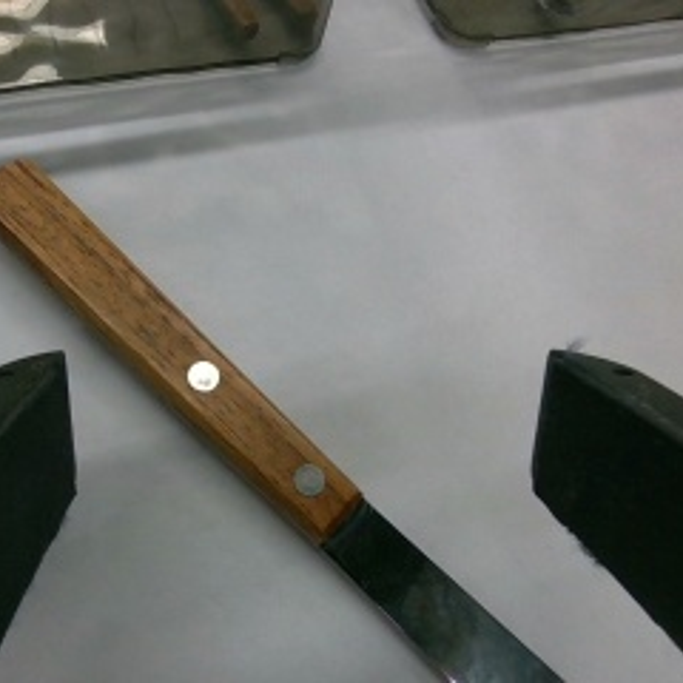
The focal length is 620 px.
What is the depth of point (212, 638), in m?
0.109
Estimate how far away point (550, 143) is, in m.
0.170
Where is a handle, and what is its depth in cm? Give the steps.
Position in the image: (24, 206)
Edge pixels: (141, 372), (191, 322)
Apparent span = √((191 - 141)² + (372 - 322)²) = 71 px
Real span ≈ 1.4 cm
Distance = focal length × real span / apparent span = 620 × 1.4 / 71 = 12.2 cm
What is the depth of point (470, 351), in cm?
14.0
